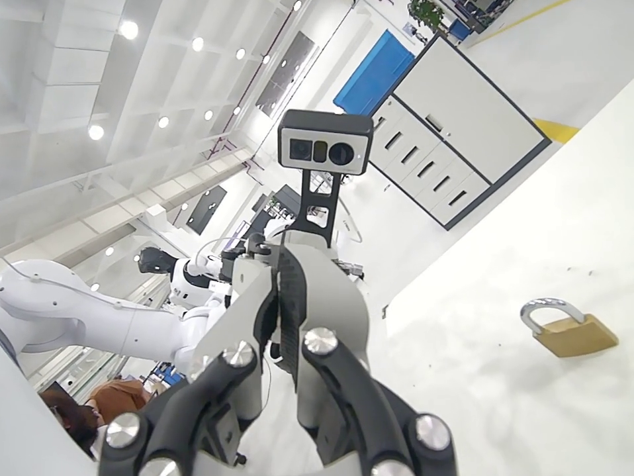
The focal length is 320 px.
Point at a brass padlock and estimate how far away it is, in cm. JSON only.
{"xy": [569, 333], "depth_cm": 22.6}
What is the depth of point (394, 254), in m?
2.51
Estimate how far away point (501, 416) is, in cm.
26.1
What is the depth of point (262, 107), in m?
6.02
